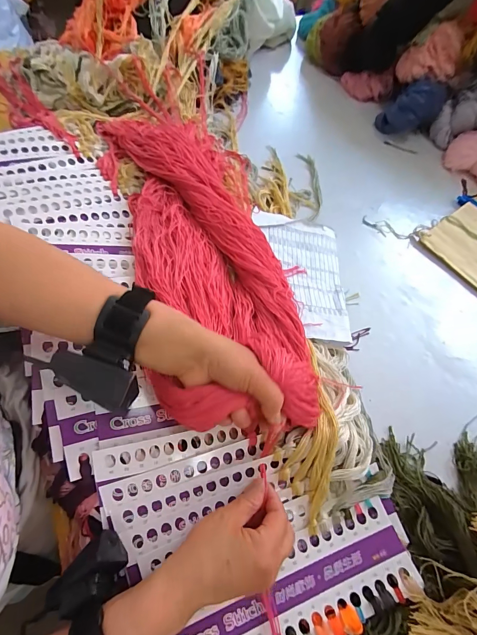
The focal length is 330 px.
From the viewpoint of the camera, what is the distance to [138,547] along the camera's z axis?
272 millimetres

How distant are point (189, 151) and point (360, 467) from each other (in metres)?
0.455

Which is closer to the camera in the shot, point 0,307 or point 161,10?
point 0,307

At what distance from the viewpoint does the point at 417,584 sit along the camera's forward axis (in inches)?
11.39

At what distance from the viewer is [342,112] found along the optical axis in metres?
0.746

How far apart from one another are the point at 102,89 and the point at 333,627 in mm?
826

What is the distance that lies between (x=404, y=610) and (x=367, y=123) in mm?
796

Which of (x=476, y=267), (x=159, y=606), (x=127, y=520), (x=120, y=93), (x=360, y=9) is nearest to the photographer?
(x=159, y=606)

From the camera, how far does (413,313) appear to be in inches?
19.49

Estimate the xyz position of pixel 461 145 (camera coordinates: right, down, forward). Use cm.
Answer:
(40.6, -30.6, 66.2)

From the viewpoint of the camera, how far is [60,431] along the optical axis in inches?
11.04

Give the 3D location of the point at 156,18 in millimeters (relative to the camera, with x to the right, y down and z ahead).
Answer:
(-153, -533, 643)

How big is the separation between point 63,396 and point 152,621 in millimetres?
194

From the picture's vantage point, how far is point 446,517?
33.4 cm

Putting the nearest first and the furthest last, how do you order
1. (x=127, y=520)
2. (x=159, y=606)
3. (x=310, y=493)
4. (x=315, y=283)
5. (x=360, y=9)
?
(x=159, y=606) < (x=127, y=520) < (x=310, y=493) < (x=315, y=283) < (x=360, y=9)

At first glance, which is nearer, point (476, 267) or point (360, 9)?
point (476, 267)

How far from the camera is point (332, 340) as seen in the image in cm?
41.8

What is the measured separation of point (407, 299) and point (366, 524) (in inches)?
12.71

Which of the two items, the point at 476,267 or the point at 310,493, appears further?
the point at 476,267

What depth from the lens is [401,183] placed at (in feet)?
2.097

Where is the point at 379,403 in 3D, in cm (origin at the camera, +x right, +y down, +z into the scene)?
(17.8, 11.5, 41.7)

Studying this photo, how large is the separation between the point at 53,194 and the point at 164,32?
431mm

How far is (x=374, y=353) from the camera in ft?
1.491
